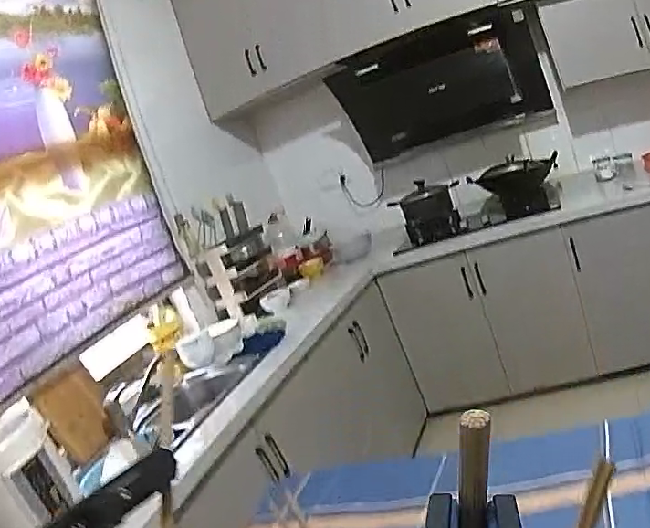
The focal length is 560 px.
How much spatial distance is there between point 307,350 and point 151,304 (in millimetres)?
632

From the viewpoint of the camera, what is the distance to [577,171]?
240.6 cm

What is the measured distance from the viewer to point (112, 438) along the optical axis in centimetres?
151.8

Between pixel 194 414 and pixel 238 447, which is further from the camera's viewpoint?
pixel 194 414

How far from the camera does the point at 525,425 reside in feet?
6.736

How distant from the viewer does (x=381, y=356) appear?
2.156 metres

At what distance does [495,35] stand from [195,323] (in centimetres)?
167.5

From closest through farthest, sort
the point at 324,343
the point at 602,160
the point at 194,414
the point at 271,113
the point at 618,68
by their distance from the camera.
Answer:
the point at 194,414, the point at 324,343, the point at 618,68, the point at 602,160, the point at 271,113

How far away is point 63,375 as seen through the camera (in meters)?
1.514

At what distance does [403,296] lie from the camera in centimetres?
230.2

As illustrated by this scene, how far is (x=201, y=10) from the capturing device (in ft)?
8.113

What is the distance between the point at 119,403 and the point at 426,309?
1.299 meters

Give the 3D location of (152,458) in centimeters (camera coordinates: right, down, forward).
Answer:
(-8.7, 8.8, 25.2)

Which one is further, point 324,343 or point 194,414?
point 324,343

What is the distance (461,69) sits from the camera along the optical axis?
7.482ft

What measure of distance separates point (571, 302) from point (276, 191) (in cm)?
163.1

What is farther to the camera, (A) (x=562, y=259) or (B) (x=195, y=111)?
(B) (x=195, y=111)

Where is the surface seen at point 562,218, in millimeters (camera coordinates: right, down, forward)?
(886, -192, 1992)

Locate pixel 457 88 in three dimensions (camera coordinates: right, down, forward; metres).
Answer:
(0.541, -0.784, 2.337)

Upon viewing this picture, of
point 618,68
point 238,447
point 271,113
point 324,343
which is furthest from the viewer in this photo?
point 271,113

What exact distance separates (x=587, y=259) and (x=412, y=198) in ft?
2.623

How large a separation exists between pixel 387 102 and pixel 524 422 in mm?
1518

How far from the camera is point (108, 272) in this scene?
1.786 m
